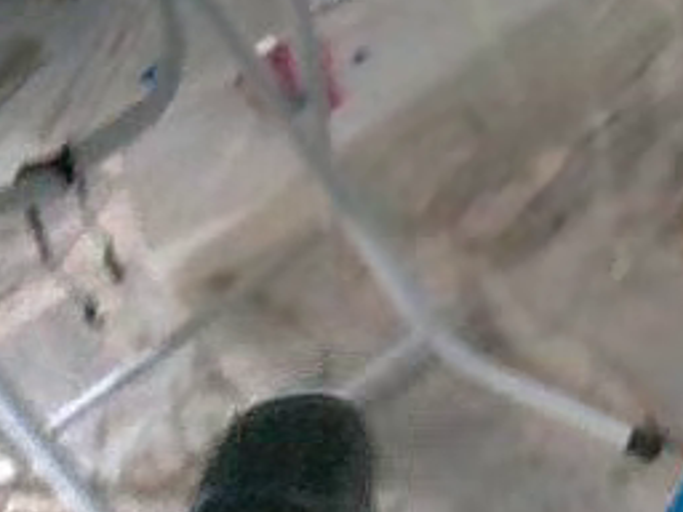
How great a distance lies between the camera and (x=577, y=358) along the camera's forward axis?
1.102 meters

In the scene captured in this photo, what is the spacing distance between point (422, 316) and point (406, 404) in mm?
162

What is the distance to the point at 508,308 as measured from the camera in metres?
1.187

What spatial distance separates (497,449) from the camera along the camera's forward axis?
1.052 meters

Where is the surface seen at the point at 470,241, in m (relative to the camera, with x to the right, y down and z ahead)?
(0.153, -0.018, 1.289)

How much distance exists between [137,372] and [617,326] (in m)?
0.489

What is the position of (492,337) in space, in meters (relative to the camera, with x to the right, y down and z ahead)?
(0.162, 0.086, 1.164)

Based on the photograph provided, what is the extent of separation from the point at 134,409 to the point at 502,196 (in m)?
0.497

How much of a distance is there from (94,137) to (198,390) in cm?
42.4

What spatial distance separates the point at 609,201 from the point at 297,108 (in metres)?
0.461

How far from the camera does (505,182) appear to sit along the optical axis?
1347 millimetres

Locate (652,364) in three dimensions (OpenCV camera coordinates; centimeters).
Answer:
(31.1, 10.6, 106.5)

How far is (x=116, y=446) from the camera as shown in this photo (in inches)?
48.87

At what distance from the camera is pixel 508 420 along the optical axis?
107.3 centimetres

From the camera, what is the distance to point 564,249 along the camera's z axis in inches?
48.31

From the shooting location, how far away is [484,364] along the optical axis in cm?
101.6

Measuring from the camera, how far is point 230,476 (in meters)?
0.083
